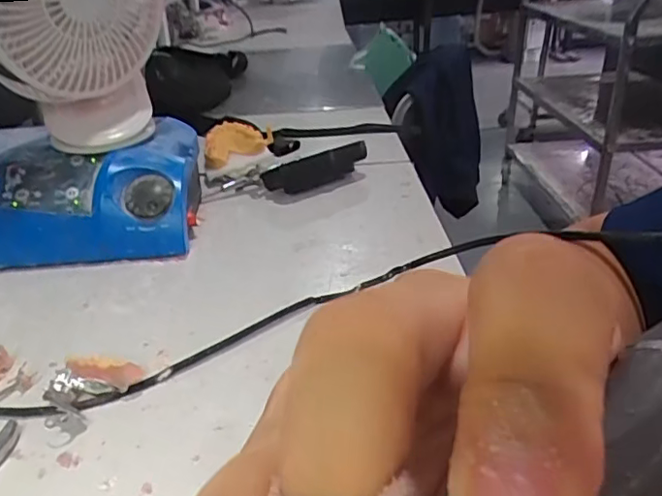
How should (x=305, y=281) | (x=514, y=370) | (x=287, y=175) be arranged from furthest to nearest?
(x=287, y=175)
(x=305, y=281)
(x=514, y=370)

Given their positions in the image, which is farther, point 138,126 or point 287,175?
point 287,175

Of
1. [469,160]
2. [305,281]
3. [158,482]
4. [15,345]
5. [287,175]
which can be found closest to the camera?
[158,482]

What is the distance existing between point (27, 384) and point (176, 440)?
11.4 cm

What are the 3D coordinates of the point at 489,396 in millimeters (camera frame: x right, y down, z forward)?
(21, 20, 78)

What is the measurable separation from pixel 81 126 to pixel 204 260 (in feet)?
0.592

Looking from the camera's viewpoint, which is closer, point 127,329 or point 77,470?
point 77,470

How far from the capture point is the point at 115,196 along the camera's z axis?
473mm

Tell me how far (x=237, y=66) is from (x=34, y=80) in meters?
0.819

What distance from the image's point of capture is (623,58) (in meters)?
2.009

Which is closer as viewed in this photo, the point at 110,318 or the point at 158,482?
the point at 158,482

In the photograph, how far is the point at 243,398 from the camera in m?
0.327

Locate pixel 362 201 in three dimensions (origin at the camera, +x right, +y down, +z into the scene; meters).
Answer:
(0.031, -0.047, 0.579)

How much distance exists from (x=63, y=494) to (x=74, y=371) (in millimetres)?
83

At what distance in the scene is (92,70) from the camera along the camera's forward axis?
1.558 feet

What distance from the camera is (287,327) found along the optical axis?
377 mm

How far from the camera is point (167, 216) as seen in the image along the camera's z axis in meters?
0.476

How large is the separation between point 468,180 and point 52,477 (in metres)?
0.922

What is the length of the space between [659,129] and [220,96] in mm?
1896

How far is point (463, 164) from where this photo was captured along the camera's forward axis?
1029 mm

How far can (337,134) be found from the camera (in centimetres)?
81.2

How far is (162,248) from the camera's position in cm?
48.0

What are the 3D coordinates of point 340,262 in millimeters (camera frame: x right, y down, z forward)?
(8, 11, 464)
